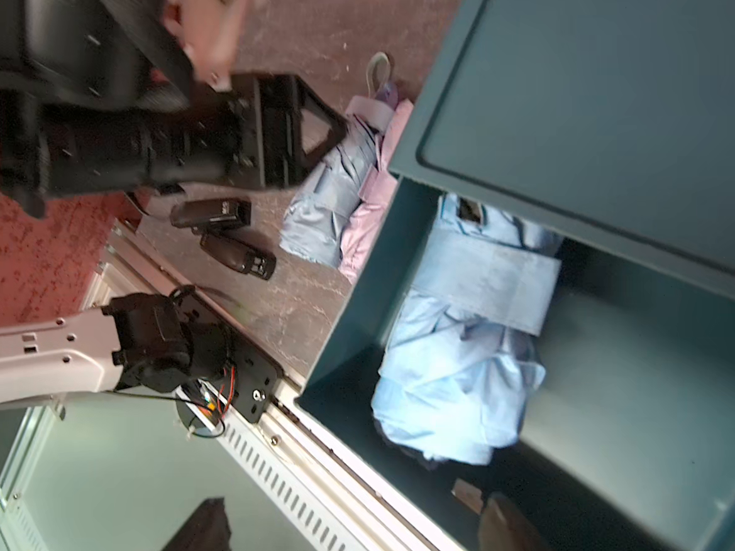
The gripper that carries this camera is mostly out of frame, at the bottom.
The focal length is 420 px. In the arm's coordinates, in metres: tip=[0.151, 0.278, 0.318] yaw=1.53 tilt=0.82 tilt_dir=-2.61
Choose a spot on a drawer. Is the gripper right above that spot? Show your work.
Drawer: pixel (666, 436)
Where the gripper would land: (474, 451)
Gap right in the image ≈ 0.076 m
Gap up in the image ≈ 0.006 m
Image right, in the arm's axes = (cos(yaw), sin(yaw)) = (cos(1.53), sin(1.53)) = (0.041, 0.999)
Image up, in the arm's axes = (-sin(yaw), cos(yaw)) = (-0.999, 0.041)
Move = gap right × image right + gap up × image up = 0.076 × (0.041, 0.999) + 0.006 × (-0.999, 0.041) = (-0.003, 0.076) m
New position = tip + move = (0.151, 0.278) + (-0.003, 0.076) = (0.148, 0.354) m
Distance to move = √((-0.003)² + 0.076²) = 0.076 m
Lined up (within 0.02 m)? 0.076 ≥ 0.02, so no
